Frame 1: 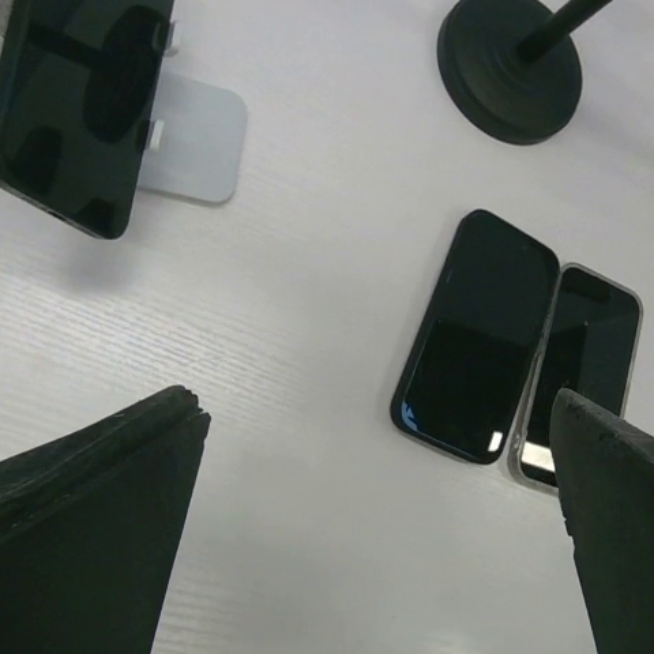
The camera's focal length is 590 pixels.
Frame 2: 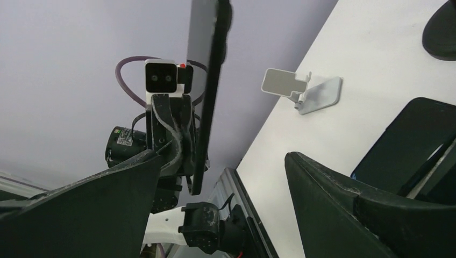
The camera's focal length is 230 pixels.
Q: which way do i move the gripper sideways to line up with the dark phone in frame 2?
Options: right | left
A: right
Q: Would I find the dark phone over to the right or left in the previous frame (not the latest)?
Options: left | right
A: left
